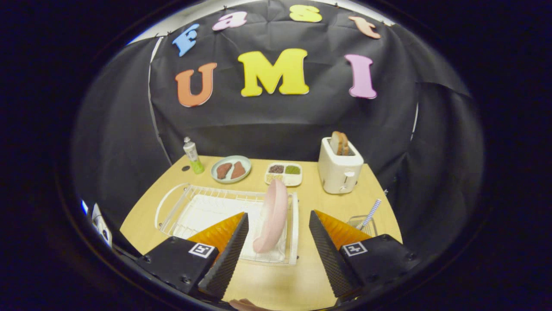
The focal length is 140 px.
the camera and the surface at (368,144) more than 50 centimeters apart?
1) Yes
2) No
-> 1
